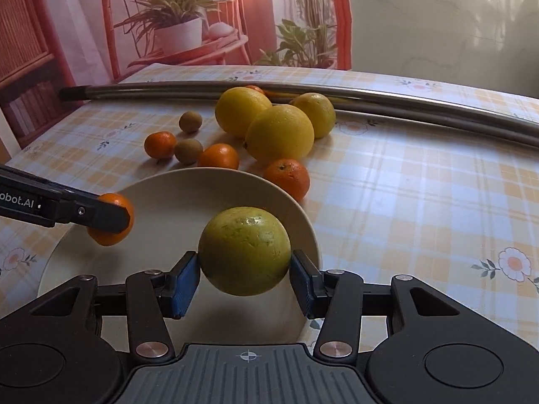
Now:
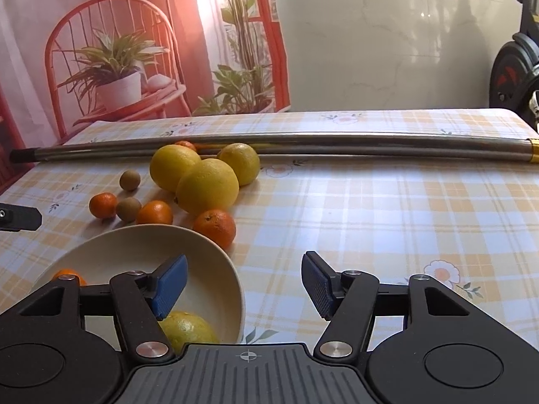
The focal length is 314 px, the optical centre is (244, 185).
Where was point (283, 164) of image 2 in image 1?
[357, 122]
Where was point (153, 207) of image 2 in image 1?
[218, 150]
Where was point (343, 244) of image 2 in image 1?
[421, 216]
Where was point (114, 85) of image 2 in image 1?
[173, 29]
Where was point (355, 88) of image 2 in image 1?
[418, 61]
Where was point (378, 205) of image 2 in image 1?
[456, 180]
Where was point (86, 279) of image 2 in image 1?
[135, 223]
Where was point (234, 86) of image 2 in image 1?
[298, 42]
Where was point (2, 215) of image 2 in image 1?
moved
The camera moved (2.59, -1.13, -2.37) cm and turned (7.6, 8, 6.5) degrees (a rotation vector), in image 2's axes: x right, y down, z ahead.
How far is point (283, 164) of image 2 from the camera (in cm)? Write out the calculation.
Same point in image 1: (357, 122)
Lens distortion: too large to triangulate
Depth by eye ≈ 37.4 cm
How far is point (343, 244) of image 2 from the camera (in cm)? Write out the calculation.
Same point in image 1: (421, 216)
Lens distortion: too large to triangulate
Depth by eye ≈ 24.8 cm
